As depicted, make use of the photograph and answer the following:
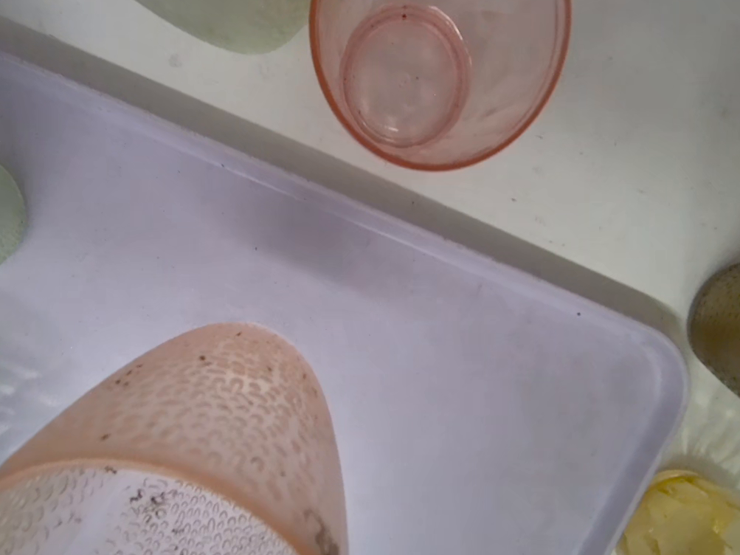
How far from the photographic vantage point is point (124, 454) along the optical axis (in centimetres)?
7.4

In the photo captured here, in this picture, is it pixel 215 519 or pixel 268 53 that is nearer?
pixel 215 519

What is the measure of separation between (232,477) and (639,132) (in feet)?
0.739

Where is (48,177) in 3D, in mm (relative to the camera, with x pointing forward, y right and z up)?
(210, -139, 40)

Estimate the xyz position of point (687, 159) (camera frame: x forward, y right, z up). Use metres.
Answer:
(0.233, 0.140, 0.048)

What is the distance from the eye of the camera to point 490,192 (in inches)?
9.02

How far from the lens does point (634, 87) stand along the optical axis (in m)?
0.226

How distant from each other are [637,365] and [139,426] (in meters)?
0.234

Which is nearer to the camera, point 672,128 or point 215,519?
point 215,519

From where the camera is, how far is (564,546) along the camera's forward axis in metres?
0.259

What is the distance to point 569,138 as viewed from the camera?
0.228 meters

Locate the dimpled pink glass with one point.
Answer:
(156, 524)

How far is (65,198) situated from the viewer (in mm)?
212

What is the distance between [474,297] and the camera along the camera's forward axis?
23.4cm

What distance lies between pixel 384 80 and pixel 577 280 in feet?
0.401

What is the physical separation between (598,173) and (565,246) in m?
0.032

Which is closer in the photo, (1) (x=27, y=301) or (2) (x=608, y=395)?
(1) (x=27, y=301)

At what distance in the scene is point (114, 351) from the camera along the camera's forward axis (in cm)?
22.5
